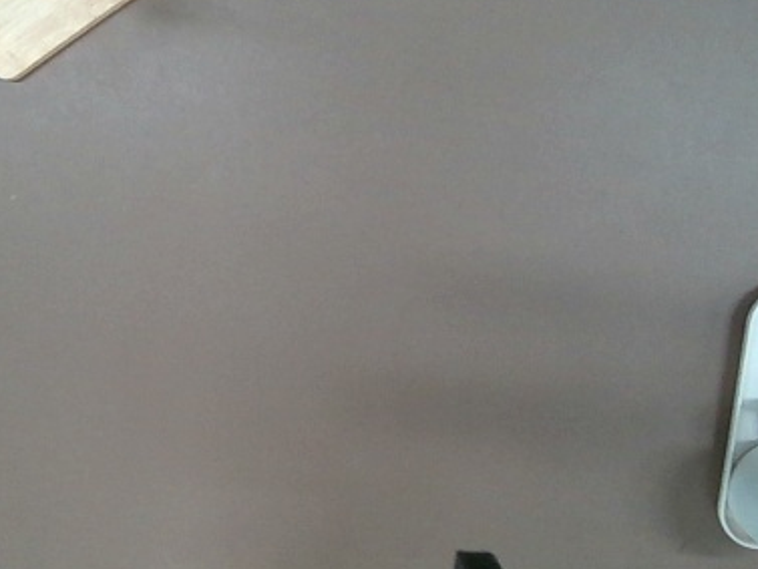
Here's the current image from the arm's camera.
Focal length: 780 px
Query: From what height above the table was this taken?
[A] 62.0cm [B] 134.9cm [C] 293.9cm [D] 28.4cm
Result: [A] 62.0cm
